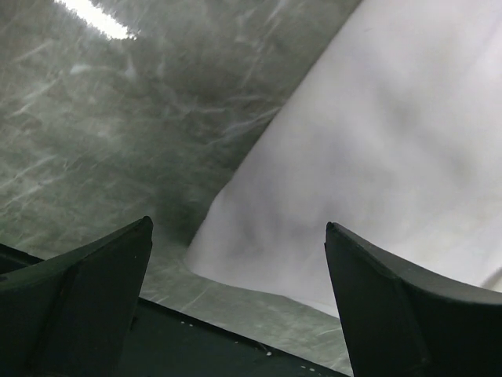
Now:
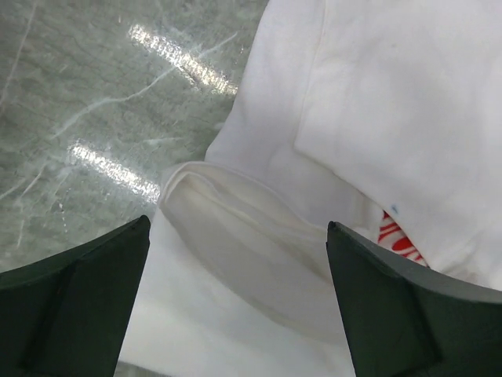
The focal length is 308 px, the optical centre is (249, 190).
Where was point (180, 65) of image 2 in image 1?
out of view
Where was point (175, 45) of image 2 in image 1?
out of view
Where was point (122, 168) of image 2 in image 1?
out of view
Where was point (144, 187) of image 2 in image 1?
out of view
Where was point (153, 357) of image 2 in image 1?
[416, 82]
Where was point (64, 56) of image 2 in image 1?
out of view
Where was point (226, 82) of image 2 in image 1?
out of view
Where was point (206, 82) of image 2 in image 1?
out of view
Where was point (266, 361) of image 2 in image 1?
out of view
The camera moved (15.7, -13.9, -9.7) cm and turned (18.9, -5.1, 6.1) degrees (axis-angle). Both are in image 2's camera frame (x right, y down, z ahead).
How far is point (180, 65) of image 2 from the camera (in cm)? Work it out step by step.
In image 1: out of view, so can't triangulate
Depth ≈ 18.7 cm
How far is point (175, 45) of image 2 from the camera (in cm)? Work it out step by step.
In image 1: out of view, so can't triangulate
Depth ≈ 18.4 cm
